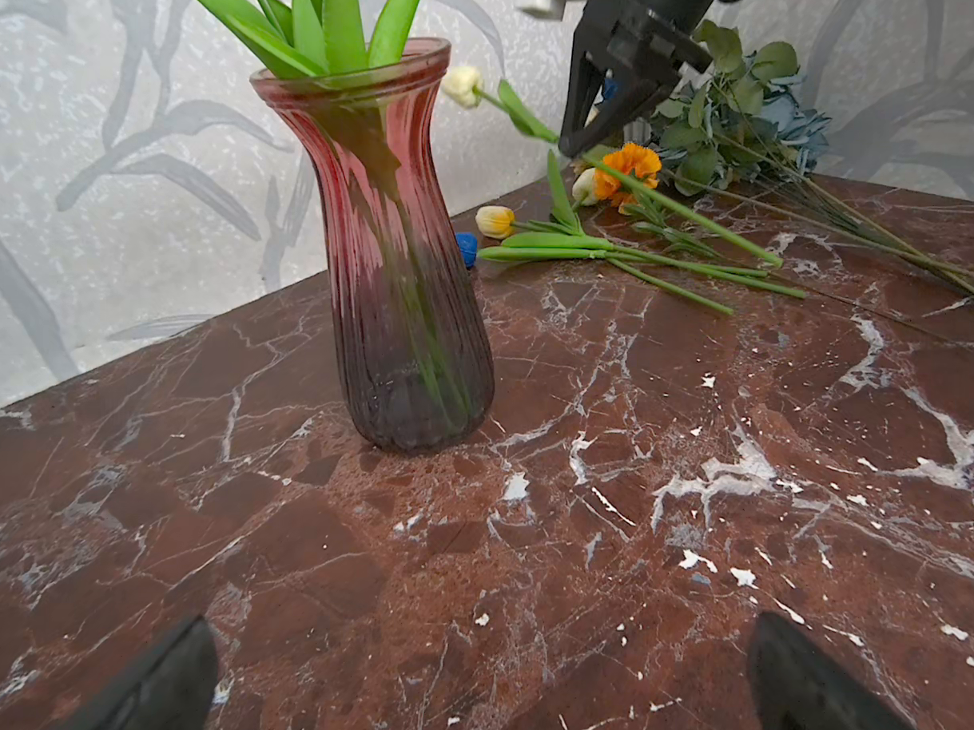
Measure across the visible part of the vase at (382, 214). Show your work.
Actual size ≈ 20.8 cm
Edges: (352, 73), (432, 449)
Size in the image = √((432 - 352)² + (449 - 73)²) = 384 px
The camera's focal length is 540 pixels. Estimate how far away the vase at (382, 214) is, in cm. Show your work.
Distance from the camera = focal length · actual size / size in the image = 540 · 20.8 / 384 = 29.2 cm
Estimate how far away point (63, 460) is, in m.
0.396
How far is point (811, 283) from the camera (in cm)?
45.8
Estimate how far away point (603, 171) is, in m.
0.609
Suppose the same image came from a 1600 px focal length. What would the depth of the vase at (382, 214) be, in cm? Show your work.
Distance from the camera = focal length · actual size / size in the image = 1600 · 20.8 / 384 = 86.7 cm
